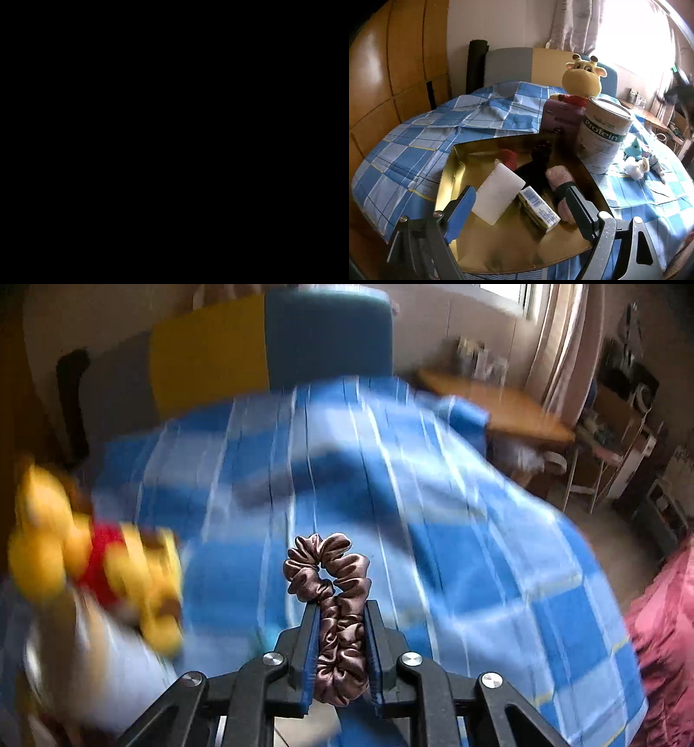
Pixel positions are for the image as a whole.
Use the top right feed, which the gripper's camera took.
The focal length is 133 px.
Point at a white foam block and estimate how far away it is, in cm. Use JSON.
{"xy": [497, 196], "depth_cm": 20.3}
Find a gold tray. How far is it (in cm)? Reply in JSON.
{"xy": [513, 243], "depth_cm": 17.7}
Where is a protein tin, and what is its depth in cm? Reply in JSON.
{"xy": [603, 135], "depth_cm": 23.7}
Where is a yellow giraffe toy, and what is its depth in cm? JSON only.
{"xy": [582, 79], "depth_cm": 25.9}
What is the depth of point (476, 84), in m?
0.99
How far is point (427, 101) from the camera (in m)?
0.87
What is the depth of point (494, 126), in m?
0.45
